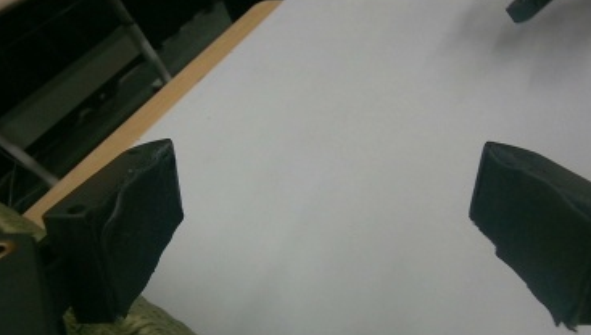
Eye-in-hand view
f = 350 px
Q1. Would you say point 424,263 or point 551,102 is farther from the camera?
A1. point 551,102

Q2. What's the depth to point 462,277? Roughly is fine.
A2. 23 cm

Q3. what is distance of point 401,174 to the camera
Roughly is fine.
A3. 30 cm

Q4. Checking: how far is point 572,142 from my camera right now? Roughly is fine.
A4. 28 cm

